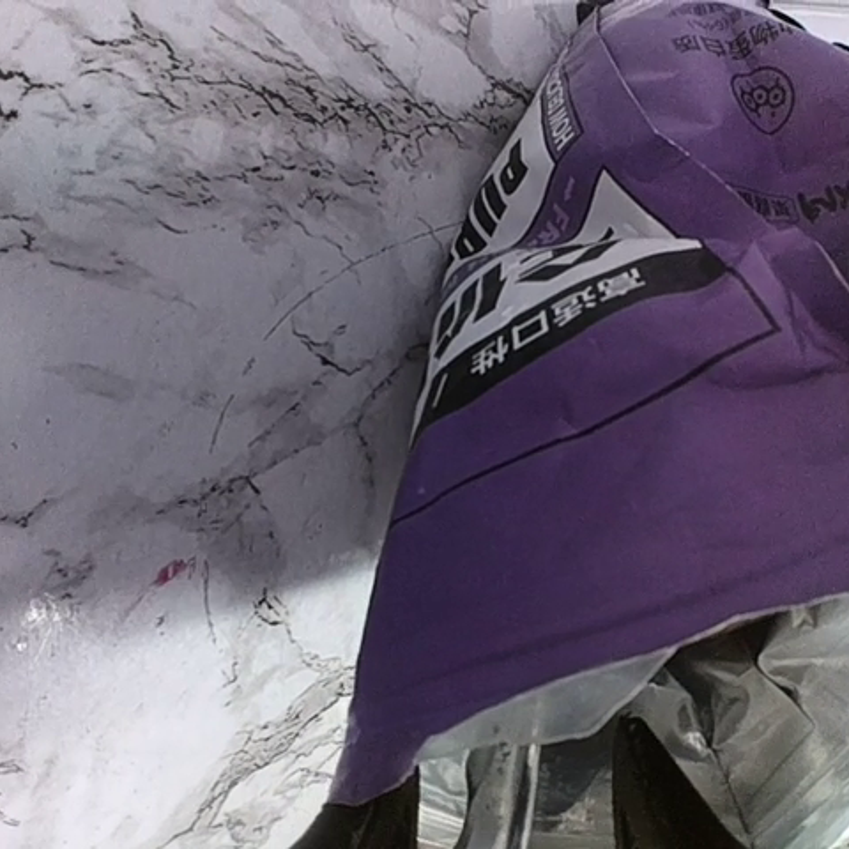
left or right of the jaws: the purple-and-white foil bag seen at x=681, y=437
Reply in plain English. Relative to my fingers, the purple-and-white foil bag seen at x=681, y=437 is on my right.
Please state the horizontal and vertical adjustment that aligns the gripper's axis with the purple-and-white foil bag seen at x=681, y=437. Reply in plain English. The in-plane displacement from the gripper axis to the purple-and-white foil bag seen at x=681, y=437 amounts to 21 mm to the right and 55 mm up.
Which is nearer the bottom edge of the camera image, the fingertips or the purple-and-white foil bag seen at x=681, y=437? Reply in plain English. The fingertips are closer to the bottom edge than the purple-and-white foil bag seen at x=681, y=437.
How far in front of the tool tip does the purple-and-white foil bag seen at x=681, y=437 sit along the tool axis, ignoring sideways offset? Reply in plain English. The remaining forward travel before the fingers are even with the purple-and-white foil bag seen at x=681, y=437 is 6 mm.
